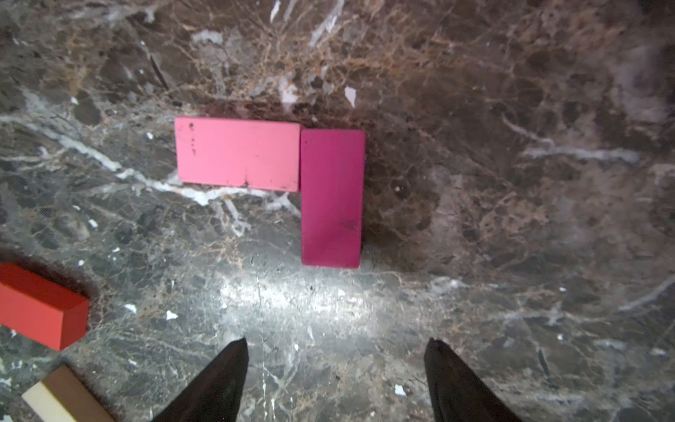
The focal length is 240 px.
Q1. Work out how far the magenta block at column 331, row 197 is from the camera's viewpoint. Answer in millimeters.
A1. approx. 109 millimeters

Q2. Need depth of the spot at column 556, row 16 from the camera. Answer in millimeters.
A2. approx. 98 millimeters

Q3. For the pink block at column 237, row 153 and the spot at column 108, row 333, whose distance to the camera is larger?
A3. the spot at column 108, row 333

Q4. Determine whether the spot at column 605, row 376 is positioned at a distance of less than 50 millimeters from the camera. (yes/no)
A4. no

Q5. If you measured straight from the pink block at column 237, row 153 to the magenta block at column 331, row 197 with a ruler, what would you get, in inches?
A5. approx. 2 inches

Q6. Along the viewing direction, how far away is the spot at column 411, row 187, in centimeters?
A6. approx. 12 centimeters

